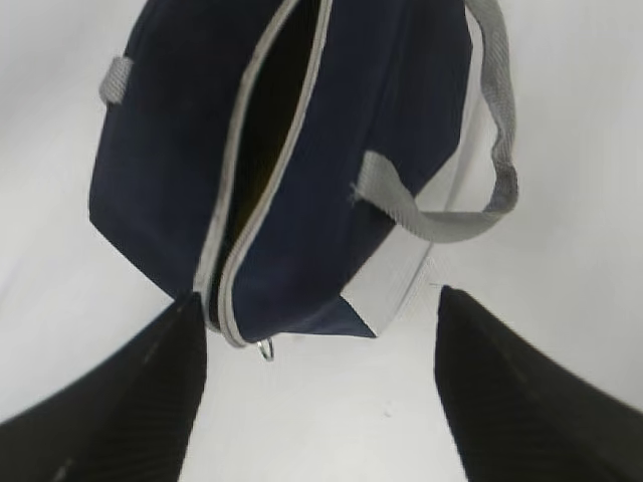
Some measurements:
The direct distance between the spot at pixel (353, 345) and the bag located at (351, 151) works out to 22.8 centimetres.
Between the bag located at (351, 151) and the spot at pixel (77, 61), the one more in the foreground is the bag located at (351, 151).
Out of the spot at pixel (529, 249) and the spot at pixel (457, 381), closest to the camera is the spot at pixel (457, 381).
Comparing how far the spot at pixel (604, 115) and the spot at pixel (109, 462) are from the camera, the farther is the spot at pixel (604, 115).
Of the spot at pixel (353, 345) and the spot at pixel (152, 465), the one sitting further away is the spot at pixel (353, 345).
